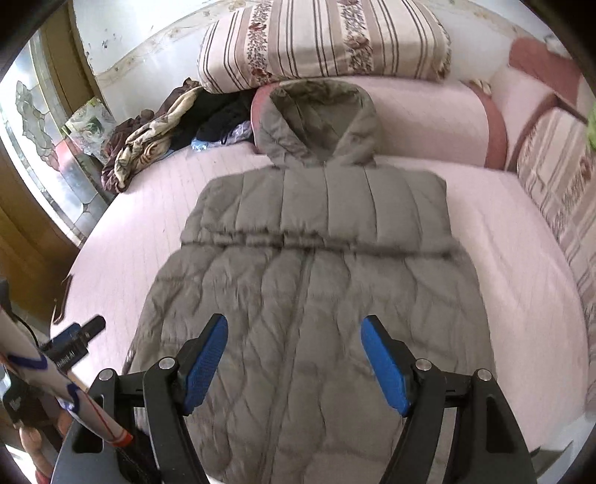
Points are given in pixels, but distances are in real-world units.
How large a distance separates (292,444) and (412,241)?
302 mm

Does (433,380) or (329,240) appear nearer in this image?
(433,380)

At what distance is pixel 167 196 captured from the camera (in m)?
0.56

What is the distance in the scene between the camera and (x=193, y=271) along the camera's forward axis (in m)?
0.34

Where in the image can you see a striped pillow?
(320, 41)

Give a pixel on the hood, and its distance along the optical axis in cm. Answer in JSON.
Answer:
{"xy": [320, 119], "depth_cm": 49.3}

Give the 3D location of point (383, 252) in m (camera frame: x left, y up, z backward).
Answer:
(-0.128, 0.004, -0.316)

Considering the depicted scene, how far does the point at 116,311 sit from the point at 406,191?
585 mm

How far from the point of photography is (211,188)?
395 millimetres

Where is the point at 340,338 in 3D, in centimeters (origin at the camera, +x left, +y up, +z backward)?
(-5.1, -9.4, -24.6)

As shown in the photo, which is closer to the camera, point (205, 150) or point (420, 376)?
point (420, 376)

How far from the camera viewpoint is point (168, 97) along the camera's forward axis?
684 mm

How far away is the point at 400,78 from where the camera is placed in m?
0.46

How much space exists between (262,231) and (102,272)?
0.45 metres

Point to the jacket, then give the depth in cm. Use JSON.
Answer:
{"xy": [317, 261], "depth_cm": 32.8}

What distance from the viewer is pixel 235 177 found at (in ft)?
1.31

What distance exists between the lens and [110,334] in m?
0.32

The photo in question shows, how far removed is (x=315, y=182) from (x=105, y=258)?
56.5cm

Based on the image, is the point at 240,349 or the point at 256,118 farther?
the point at 256,118

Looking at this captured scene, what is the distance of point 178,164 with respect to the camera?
653mm
